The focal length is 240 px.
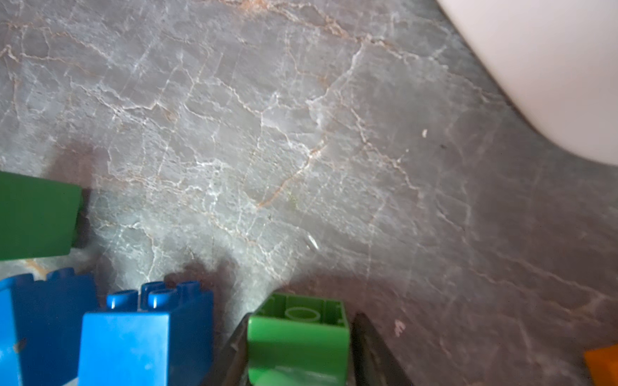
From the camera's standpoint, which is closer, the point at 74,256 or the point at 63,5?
the point at 74,256

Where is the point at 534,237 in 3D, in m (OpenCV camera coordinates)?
(0.093, 0.017, 0.102)

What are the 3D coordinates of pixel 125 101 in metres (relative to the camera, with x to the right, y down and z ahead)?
(-0.099, -0.046, 0.125)

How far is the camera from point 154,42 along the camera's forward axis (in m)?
0.128

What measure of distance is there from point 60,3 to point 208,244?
0.166 m

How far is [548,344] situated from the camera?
9.7 cm

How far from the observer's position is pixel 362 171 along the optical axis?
4.36 inches

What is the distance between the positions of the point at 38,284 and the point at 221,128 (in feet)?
0.310

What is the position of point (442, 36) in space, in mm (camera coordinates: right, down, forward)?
(64, -71, 117)

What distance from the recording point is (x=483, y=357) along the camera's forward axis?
0.320 feet

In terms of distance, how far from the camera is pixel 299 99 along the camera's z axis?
0.118 metres

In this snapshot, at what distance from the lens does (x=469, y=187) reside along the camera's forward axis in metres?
0.107

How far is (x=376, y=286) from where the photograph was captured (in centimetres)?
10.4

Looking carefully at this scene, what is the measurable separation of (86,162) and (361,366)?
0.156m

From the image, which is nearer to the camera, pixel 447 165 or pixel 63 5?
pixel 447 165

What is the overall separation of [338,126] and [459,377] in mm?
110

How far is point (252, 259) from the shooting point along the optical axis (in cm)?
10.9

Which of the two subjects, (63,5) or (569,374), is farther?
(63,5)

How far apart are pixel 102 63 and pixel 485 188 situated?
8.05 inches

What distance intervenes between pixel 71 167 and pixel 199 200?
75 mm

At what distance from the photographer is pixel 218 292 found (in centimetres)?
10.8
